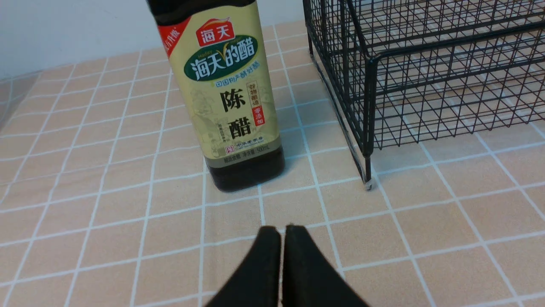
Does point x=232, y=141 appear closer to the camera than point x=176, y=30 in this picture?
a: No b: Yes
Answer:
a
Let me check the distance from point x=162, y=102 to point x=232, y=141.
a: 20.2 cm b: 53.0 cm c: 32.7 cm
Answer:
a
For the log: distance between point x=457, y=268 and point x=54, y=241?
a: 14.1 cm b: 30.1 cm
Answer:
b
Estimate the real-world distance between point x=176, y=30 and point x=432, y=132.
a: 12.9 cm b: 7.1 cm c: 23.4 cm
Answer:
c
Point x=162, y=102 vs point x=54, y=241: how much deeper into the scene is the first?
a: 7.4 cm b: 13.8 cm c: 4.0 cm d: 2.2 cm
Answer:
b
Which is further off, point x=237, y=293 or point x=457, y=268?
a: point x=457, y=268 b: point x=237, y=293
Answer:
a
Estimate how far from the lens point x=432, y=132 is.
a: 22.4 cm b: 33.9 cm
Answer:
b
